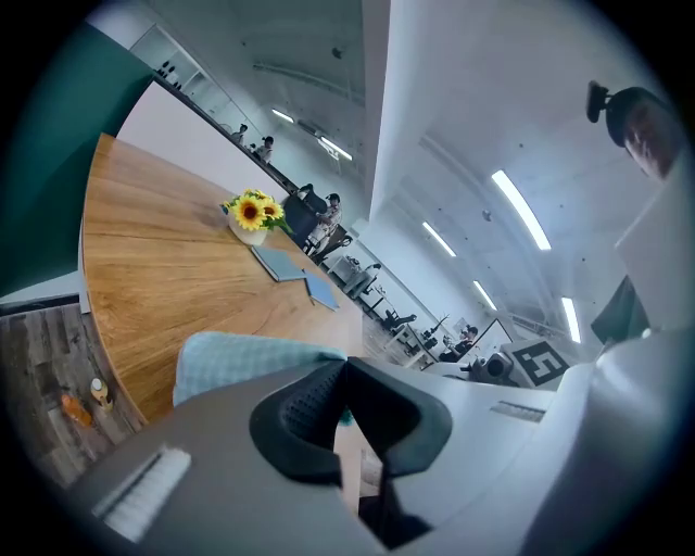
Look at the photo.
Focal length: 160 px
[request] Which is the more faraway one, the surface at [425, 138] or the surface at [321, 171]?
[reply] The surface at [321, 171].
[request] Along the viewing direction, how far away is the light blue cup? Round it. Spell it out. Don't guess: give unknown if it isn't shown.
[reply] unknown
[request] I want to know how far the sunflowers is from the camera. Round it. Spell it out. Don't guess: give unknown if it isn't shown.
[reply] Forty-one centimetres.
